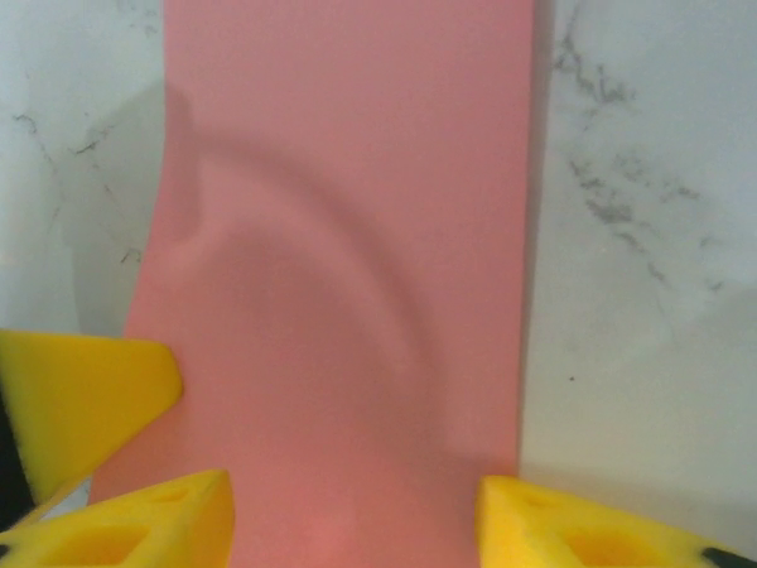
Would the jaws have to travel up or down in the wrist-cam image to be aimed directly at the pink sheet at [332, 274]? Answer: Up
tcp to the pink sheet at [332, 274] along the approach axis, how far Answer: 3.4 centimeters
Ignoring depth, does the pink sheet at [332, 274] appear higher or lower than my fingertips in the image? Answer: Higher
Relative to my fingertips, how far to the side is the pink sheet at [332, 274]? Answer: Left 0.6 centimeters
